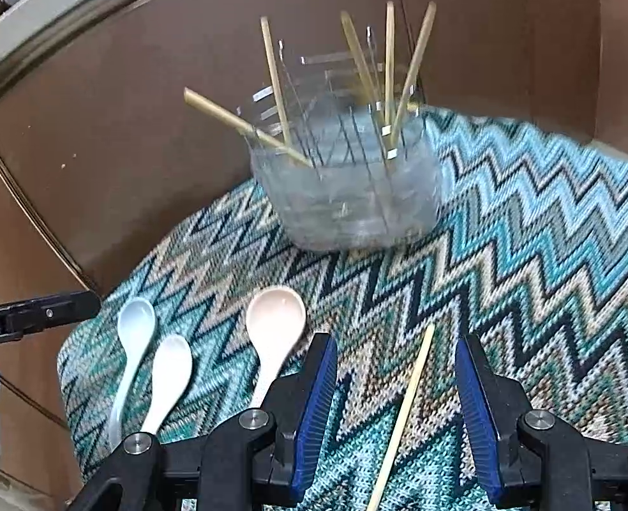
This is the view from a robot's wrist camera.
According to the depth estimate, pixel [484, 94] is 25 inches from the camera.
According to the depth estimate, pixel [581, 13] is 24 inches from the camera.
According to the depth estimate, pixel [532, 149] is 14 inches from the camera.
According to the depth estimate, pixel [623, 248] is 9 inches from the camera.
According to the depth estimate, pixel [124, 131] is 16 inches from the camera.
